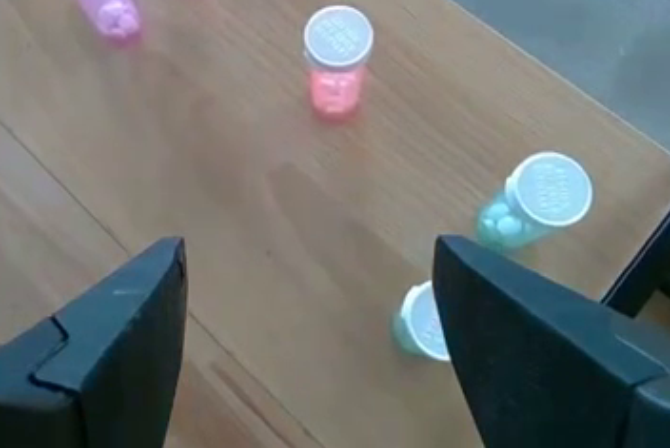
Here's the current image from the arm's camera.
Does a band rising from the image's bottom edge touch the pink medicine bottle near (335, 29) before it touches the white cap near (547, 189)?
no
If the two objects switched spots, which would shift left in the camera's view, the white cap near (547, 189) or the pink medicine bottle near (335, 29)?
the white cap
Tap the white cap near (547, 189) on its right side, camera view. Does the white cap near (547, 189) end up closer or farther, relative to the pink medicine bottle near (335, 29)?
closer
